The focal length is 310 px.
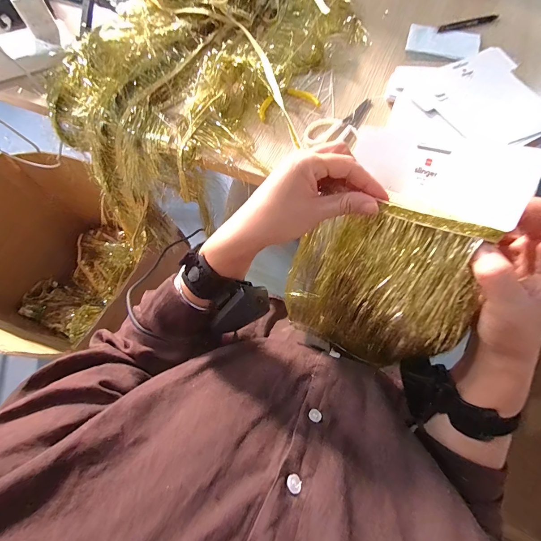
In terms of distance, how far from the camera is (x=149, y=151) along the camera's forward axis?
1.662ft

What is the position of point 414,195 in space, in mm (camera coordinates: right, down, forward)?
(132, -68, 280)

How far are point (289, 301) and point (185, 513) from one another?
9.06 inches

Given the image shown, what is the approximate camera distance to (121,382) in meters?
0.28

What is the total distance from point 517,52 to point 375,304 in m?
0.63

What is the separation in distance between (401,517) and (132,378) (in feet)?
0.83

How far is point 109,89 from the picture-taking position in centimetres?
49.0

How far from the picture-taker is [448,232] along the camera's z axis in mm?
236

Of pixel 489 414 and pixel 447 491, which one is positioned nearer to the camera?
pixel 447 491

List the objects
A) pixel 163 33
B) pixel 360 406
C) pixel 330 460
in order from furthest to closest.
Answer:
pixel 163 33, pixel 360 406, pixel 330 460

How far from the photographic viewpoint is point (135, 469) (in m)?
0.21

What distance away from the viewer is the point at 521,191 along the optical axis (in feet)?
0.68

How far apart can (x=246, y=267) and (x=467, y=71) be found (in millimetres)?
518

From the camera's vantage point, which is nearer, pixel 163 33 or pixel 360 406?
pixel 360 406

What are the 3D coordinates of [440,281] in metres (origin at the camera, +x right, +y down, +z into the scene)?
(0.136, 0.009, 0.246)

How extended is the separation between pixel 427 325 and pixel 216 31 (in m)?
0.62

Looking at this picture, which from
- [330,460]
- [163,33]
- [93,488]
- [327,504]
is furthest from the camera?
[163,33]

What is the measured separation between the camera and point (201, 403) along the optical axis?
262 mm

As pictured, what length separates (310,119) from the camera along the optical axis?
0.51m

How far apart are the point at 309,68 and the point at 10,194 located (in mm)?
910

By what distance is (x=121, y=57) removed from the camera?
0.50 metres

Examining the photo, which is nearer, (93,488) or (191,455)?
(93,488)

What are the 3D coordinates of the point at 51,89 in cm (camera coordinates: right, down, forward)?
(-36.6, -30.2, 51.2)
